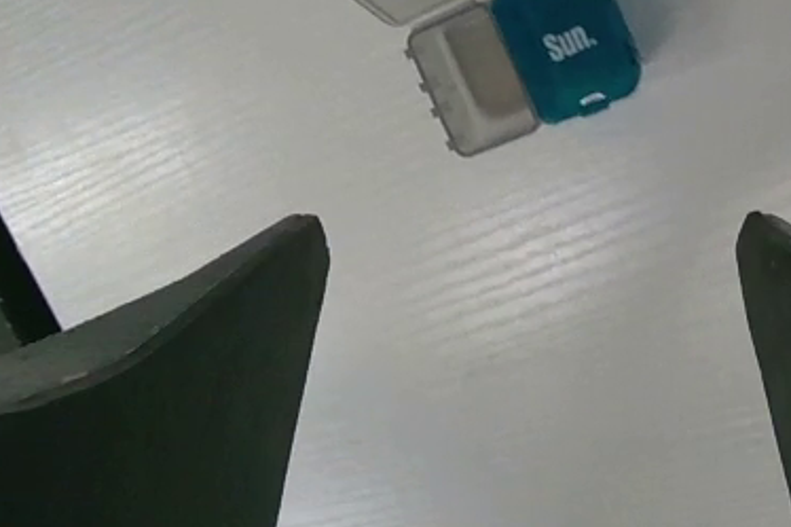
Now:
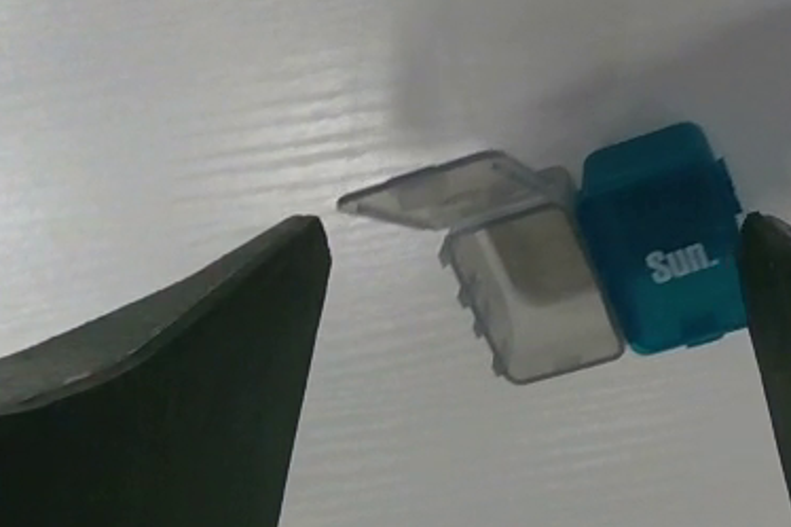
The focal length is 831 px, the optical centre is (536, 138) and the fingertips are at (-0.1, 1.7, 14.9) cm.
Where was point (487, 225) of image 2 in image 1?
[438, 26]
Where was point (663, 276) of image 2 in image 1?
[557, 55]
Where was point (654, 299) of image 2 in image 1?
[555, 78]
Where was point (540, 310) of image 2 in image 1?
[490, 118]
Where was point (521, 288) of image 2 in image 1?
[477, 100]
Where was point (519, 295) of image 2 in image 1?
[476, 105]
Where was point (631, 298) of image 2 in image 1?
[539, 81]
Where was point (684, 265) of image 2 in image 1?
[572, 45]
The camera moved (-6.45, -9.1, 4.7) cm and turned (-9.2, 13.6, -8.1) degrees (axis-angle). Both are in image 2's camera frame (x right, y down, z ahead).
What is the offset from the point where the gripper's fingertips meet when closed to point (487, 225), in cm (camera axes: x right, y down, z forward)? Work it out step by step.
Match in image 1: (438, 26)
Lens distortion: small
Without the rotation = (438, 26) rotated by (9.2, -13.6, 8.1) degrees = (249, -154)
Parallax in y = -154 - 225 = -379 px
Pixels from centre = -154 - 138 = -292 px
Depth = (focal length * move down - pixels from centre * move ahead) / parallax = (831 * (-9.1) - (-292) * 4.7) / (-379) = (-7562.1 - (-1372.4)) / (-379) = -6189.7 / (-379) = 16.3 cm
Right of the camera = (x - centre x) * depth / focal length = (487 - 536) * 16.3 / 831 = -1.0 cm
Down from the camera = (y - centre y) * depth / focal length = (225 - 138) * 16.3 / 831 = 1.7 cm
Offset = (right, down, depth) - fingertips = (-1.0, 1.7, 16.3) - (-0.1, 1.7, 14.9) = (-0.9, 0.0, 1.4) cm
Between the fingers? maybe
